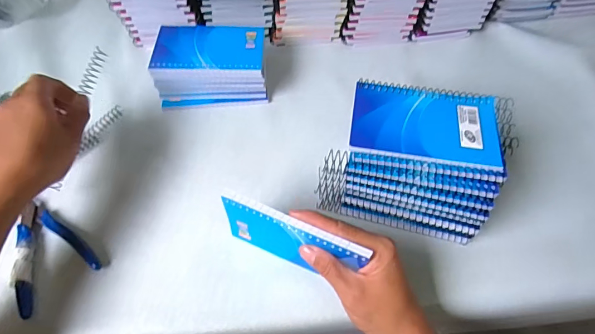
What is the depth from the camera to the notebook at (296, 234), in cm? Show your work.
Edge pixels: (221, 201), (368, 263)
Physical span parallel to the image plane ~ 13.9 cm
Span in the image = sqrt((368 - 221)**2 + (263 - 201)**2) = 160 px
Focal length ~ 380 px
Distance from the camera = focal length * physical span / span in the image = 380 * 13.9 / 160 = 33.0 cm
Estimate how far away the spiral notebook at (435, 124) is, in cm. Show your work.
Edge pixels: (352, 117), (499, 137)
Physical span parallel to the image plane ~ 13.6 cm
Span in the image = sqrt((499 - 352)**2 + (137 - 117)**2) = 148 px
Distance from the camera = focal length * physical span / span in the image = 380 * 13.6 / 148 = 34.9 cm
